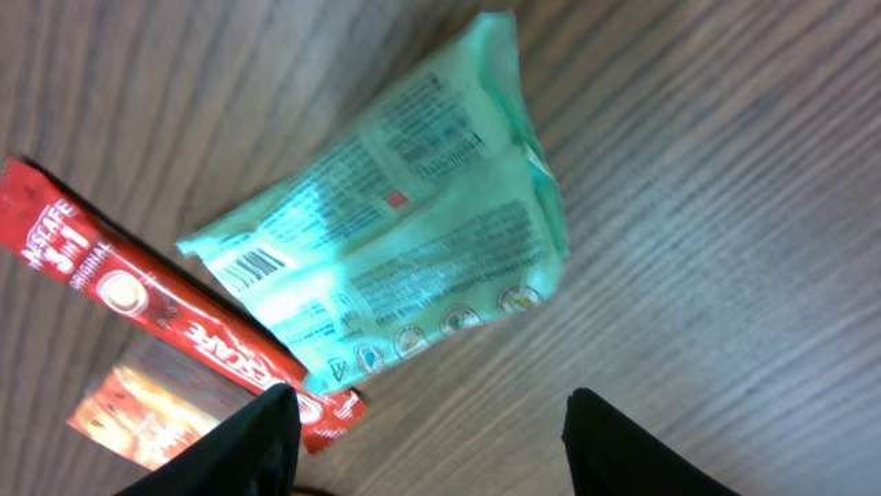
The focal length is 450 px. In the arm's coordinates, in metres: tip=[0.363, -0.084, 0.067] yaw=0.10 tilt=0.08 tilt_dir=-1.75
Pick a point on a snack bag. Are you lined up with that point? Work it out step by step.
Snack bag: at (399, 247)
Where the gripper would land: (440, 295)
Gap right in the image ≈ -0.012 m
Gap up in the image ≈ 0.012 m
Image right, in the arm's axes = (cos(yaw), sin(yaw)) = (cos(0.10), sin(0.10)) = (0.995, 0.100)
Image up, in the arm's axes = (-sin(yaw), cos(yaw)) = (-0.100, 0.995)
Move = gap right · image right + gap up · image up = -0.012 · (0.995, 0.100) + 0.012 · (-0.100, 0.995) = (-0.013, 0.011) m
Goal = tip + move = (0.363, -0.084) + (-0.013, 0.011) = (0.350, -0.073) m
Length of the move = √((-0.013)² + 0.011²) = 0.017 m
Lined up (within 0.02 m)? 0.017 < 0.02, so yes
